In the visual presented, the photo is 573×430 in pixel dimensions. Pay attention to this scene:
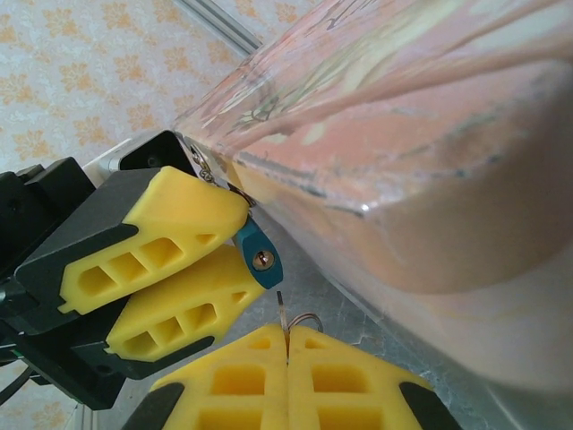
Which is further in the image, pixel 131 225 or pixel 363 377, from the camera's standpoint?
pixel 131 225

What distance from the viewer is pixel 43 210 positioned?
0.465 feet

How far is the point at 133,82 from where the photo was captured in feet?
2.216

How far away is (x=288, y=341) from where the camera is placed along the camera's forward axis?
81 millimetres

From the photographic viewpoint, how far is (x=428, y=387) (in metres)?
0.063

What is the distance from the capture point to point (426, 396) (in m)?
0.060

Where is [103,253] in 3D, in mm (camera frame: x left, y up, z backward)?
(57, -13, -107)

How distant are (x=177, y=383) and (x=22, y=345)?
0.094 meters

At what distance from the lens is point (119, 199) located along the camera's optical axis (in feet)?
0.400

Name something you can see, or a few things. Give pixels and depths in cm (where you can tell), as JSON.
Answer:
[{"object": "pink tin", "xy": [421, 179], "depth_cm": 3.9}, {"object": "padlock", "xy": [260, 255], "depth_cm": 12.6}, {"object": "thin wire key ring", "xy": [306, 315]}]

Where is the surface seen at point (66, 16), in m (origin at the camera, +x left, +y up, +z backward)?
(0.399, 0.348, -0.618)

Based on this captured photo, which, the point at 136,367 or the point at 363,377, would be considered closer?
the point at 363,377

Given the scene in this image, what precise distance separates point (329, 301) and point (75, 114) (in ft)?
2.053

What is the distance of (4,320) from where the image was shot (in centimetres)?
11.6

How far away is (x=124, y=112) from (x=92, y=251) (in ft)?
2.142

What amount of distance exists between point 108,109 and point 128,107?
0.035 m

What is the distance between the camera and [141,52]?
26.73 inches

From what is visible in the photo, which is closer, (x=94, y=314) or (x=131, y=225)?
(x=131, y=225)
